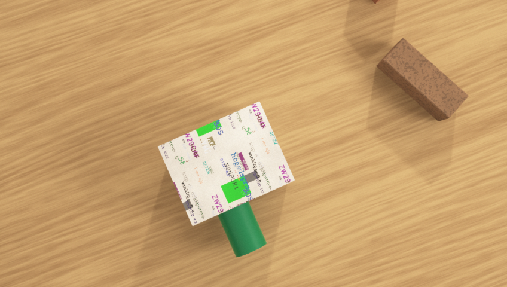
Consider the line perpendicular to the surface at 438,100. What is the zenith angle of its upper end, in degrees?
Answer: 0°
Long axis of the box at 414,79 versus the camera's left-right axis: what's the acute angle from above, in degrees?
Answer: 42°
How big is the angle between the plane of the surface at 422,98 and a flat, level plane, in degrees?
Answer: 89°
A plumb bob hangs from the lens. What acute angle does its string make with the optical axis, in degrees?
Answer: 3°
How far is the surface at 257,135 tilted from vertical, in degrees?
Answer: 90°
